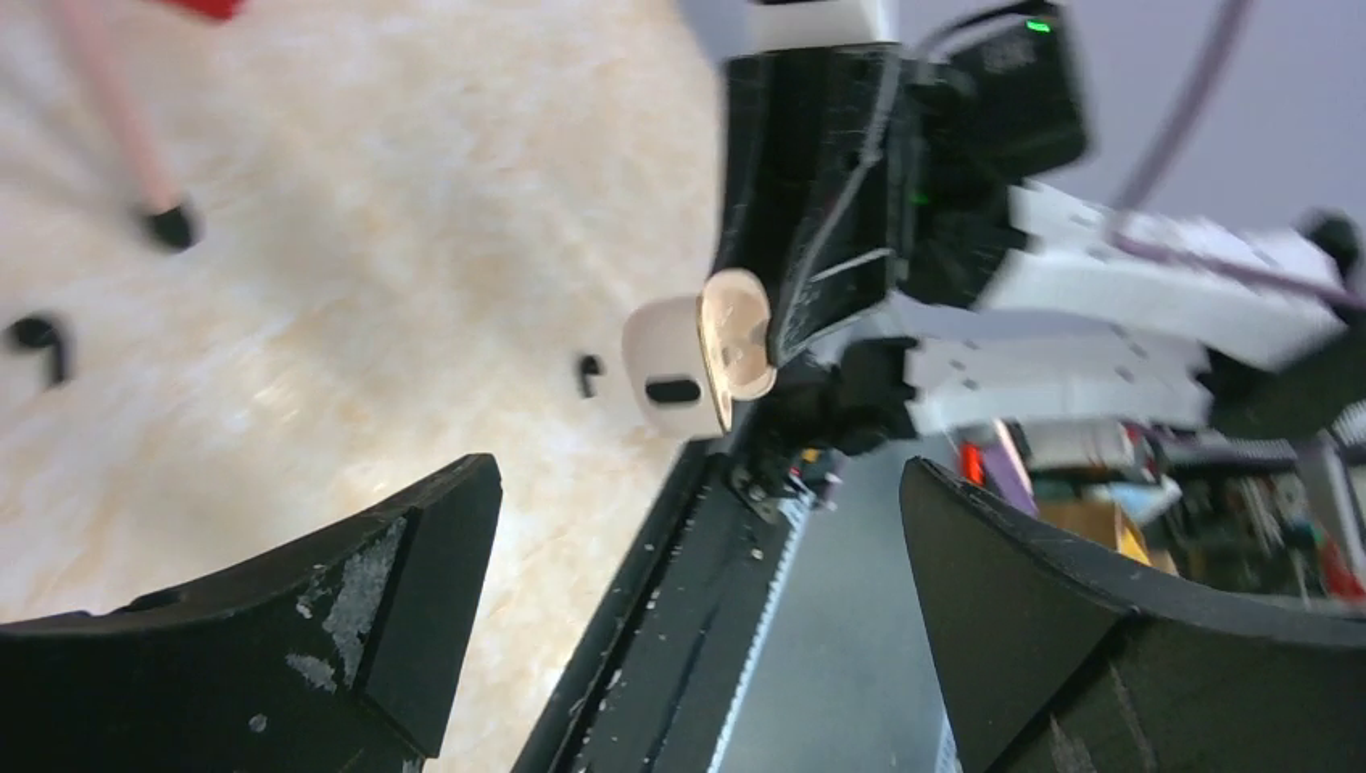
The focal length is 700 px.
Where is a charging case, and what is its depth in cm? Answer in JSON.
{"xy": [695, 350], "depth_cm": 22.5}
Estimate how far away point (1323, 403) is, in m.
0.406
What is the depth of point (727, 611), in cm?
56.7
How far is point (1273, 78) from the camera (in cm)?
59.5
